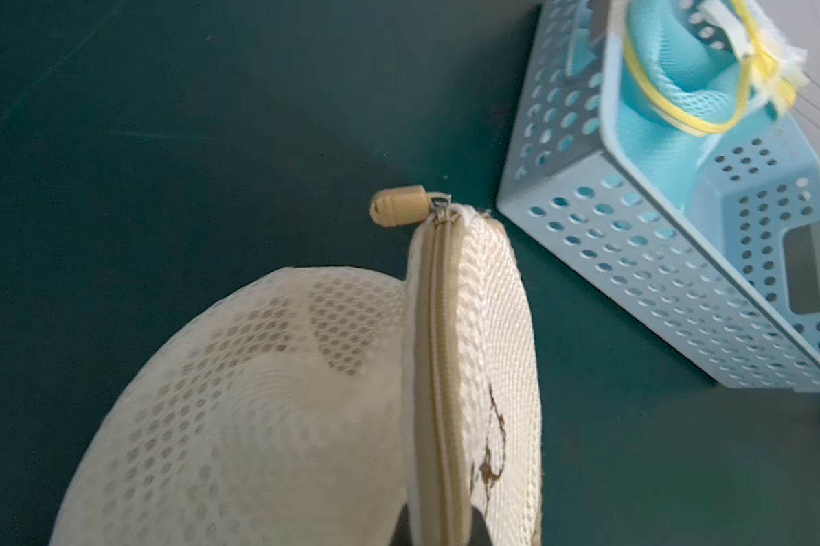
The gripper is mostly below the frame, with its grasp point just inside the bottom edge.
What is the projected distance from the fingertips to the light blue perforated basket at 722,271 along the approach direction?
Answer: 15.5 centimeters from the fingertips.
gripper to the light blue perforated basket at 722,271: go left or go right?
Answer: My answer: right.
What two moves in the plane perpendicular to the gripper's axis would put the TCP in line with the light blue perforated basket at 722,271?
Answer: It's 14.8 centimeters to the right and 2.2 centimeters down.
